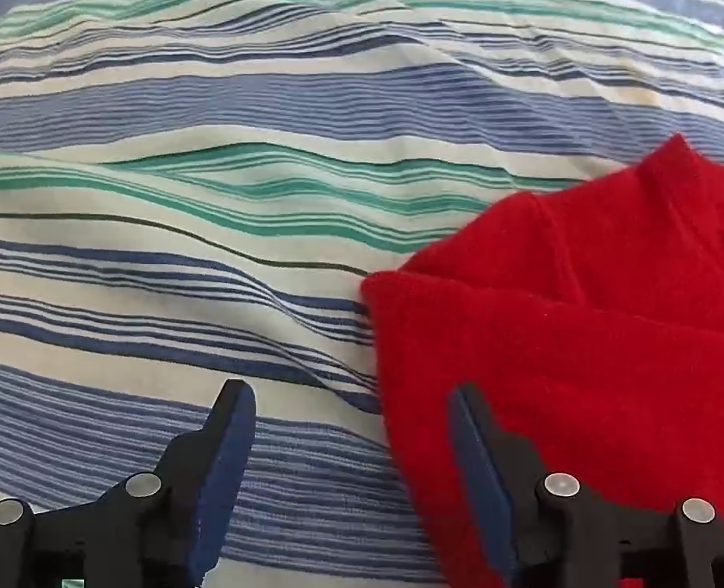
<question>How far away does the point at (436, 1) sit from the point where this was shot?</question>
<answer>0.286 meters</answer>
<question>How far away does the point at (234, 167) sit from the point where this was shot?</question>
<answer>0.207 meters</answer>
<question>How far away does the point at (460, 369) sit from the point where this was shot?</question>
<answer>0.152 meters</answer>
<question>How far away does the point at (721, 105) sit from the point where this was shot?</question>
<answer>0.239 meters</answer>
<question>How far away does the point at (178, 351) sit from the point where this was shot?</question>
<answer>0.164 meters</answer>
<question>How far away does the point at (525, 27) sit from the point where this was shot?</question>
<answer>0.271 meters</answer>
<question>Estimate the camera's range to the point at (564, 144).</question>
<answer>0.215 meters</answer>
